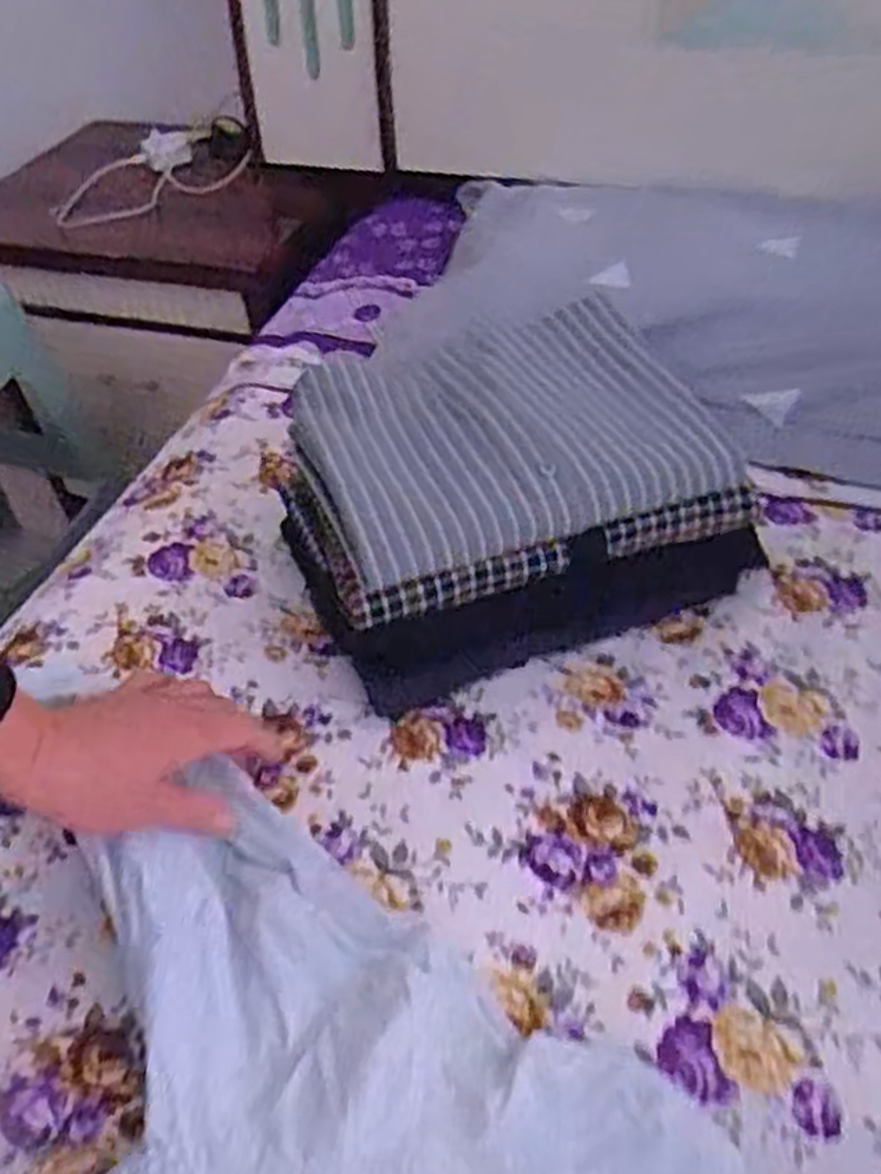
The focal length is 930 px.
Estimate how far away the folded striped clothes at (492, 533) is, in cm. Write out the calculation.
Opposite edges: (302, 576), (719, 423)
True span ≈ 29.7 cm
Span in pixels = √((719 - 302)² + (576 - 423)²) = 444 px
Distance from the camera = focal length · true span / span in pixels = 930 · 29.7 / 444 = 62.2 cm
